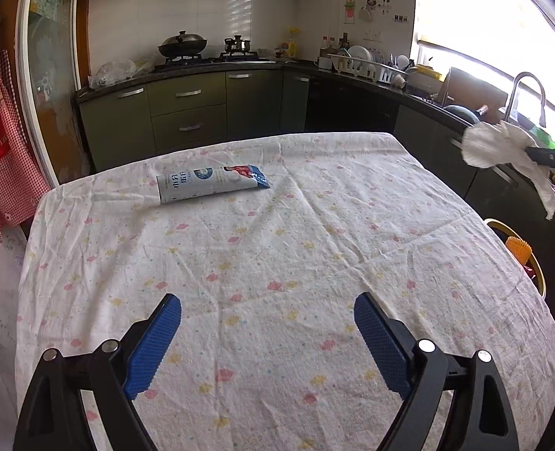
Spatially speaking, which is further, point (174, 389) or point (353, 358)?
point (353, 358)

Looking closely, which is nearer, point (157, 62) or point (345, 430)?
point (345, 430)

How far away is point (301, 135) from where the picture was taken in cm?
33.4

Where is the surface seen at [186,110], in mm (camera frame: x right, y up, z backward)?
(-517, 671, -1181)

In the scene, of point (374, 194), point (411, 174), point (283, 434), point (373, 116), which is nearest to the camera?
point (283, 434)

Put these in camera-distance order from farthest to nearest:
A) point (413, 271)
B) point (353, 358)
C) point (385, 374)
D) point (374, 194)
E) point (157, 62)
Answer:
point (157, 62) > point (374, 194) > point (413, 271) > point (353, 358) > point (385, 374)

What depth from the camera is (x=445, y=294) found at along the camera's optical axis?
0.562 feet

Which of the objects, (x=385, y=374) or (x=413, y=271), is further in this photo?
(x=413, y=271)

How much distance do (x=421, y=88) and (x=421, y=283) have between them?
4.640 ft

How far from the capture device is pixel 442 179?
737mm

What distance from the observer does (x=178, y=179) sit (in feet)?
0.715

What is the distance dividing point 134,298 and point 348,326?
157 mm

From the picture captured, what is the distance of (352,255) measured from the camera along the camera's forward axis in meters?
0.199

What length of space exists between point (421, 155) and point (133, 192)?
0.958 m

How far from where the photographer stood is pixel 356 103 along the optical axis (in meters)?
0.968

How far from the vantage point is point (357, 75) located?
1.143 m

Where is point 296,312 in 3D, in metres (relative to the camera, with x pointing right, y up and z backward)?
(0.013, -0.060, -0.155)

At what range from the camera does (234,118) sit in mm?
1375

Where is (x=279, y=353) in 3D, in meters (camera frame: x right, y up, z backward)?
(0.002, -0.079, -0.132)

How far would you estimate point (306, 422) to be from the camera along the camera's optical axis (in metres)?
0.099

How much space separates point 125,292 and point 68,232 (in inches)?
4.87

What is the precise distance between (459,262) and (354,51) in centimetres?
155.2

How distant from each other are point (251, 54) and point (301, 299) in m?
1.739
